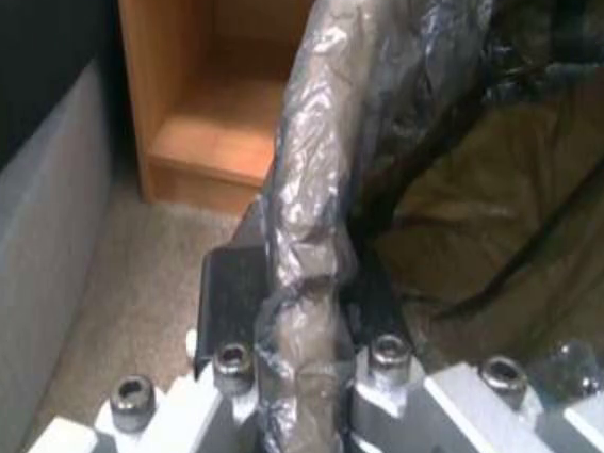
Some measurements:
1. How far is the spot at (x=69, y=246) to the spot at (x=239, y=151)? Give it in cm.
approx. 27.4cm
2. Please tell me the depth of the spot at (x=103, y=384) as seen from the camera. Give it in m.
approx. 0.515m
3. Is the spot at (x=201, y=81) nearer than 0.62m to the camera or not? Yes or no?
no
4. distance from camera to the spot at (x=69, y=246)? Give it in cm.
approx. 51.5cm
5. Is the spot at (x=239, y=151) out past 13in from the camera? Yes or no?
yes
